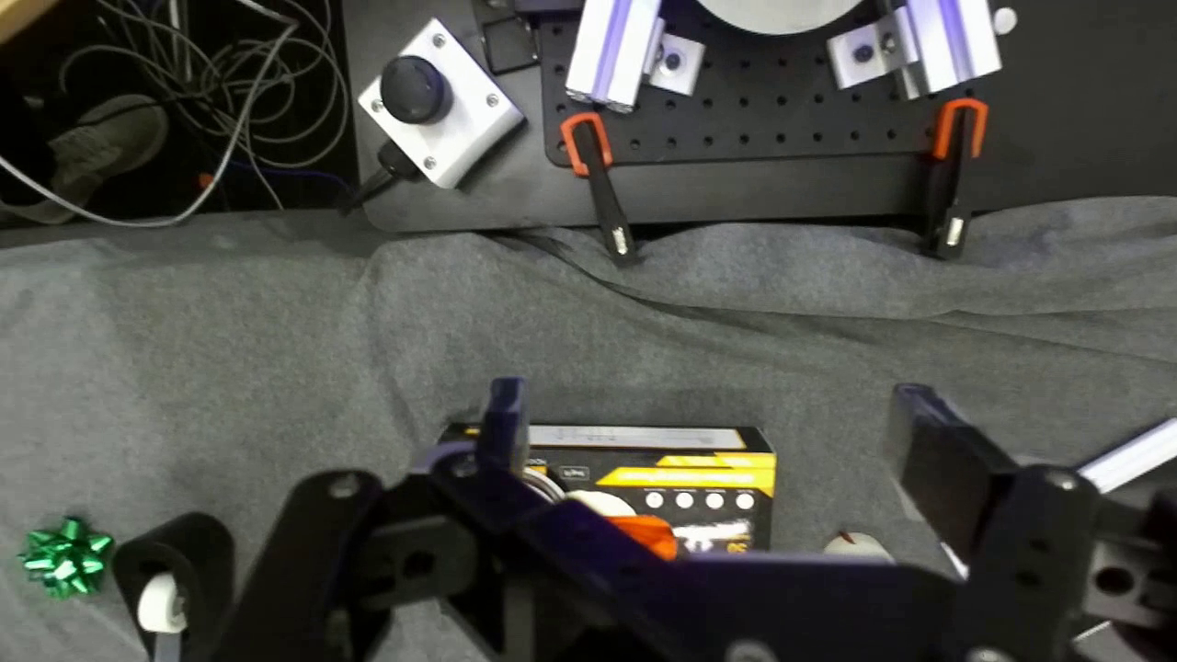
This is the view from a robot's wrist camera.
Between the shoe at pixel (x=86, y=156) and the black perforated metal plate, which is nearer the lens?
The black perforated metal plate
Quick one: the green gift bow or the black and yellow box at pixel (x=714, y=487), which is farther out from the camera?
The green gift bow
